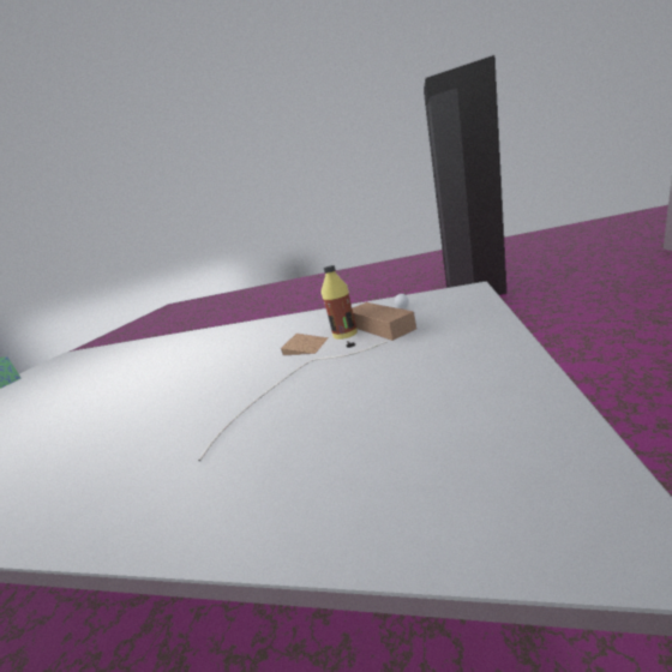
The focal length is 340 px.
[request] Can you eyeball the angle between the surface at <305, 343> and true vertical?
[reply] 76°
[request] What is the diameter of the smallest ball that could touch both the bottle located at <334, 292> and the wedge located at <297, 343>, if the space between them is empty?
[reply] 11 mm
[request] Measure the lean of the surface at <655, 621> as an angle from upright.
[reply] 0°
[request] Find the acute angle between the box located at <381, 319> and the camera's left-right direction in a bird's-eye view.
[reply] 59°
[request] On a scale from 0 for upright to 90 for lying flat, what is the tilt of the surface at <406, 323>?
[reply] 1°
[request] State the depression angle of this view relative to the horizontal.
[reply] 21°
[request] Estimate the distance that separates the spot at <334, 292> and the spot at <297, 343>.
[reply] 172 mm
